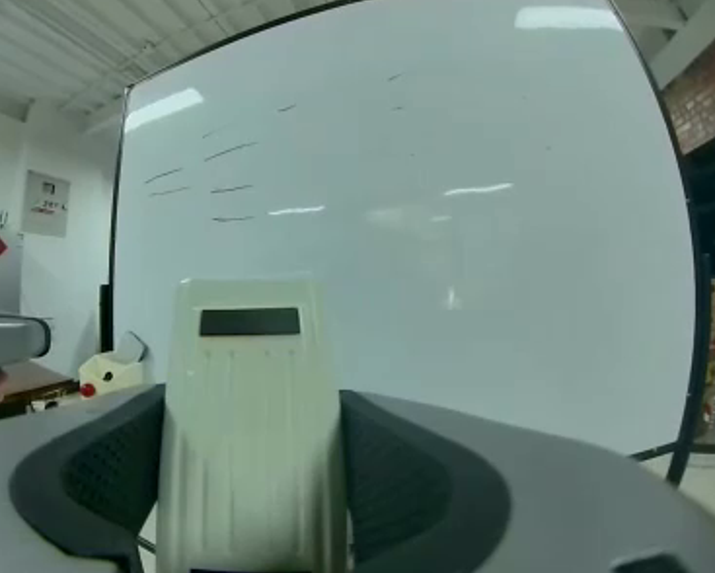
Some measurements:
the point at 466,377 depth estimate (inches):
16.0
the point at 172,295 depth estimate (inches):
18.1
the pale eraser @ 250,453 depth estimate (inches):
3.0
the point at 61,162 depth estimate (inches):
56.0
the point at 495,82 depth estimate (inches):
15.1
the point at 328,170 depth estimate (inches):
16.5
